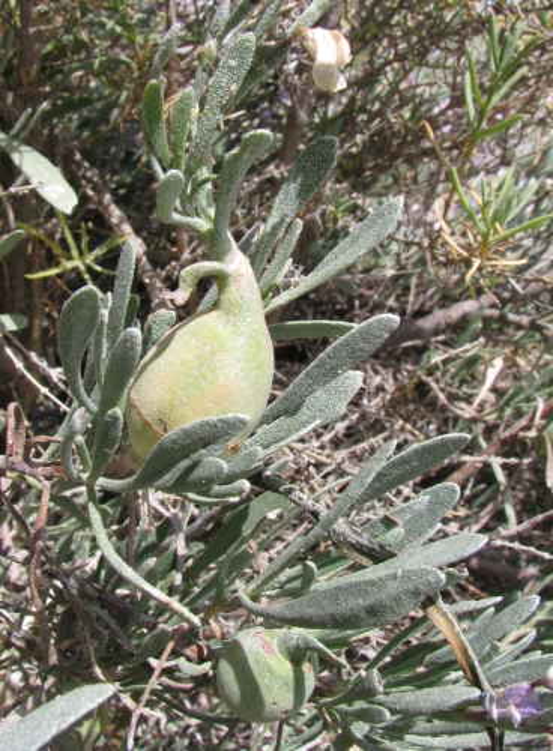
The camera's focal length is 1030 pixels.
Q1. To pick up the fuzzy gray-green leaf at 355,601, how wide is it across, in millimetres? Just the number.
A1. 7

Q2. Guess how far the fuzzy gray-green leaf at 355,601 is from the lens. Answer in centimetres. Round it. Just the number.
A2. 16

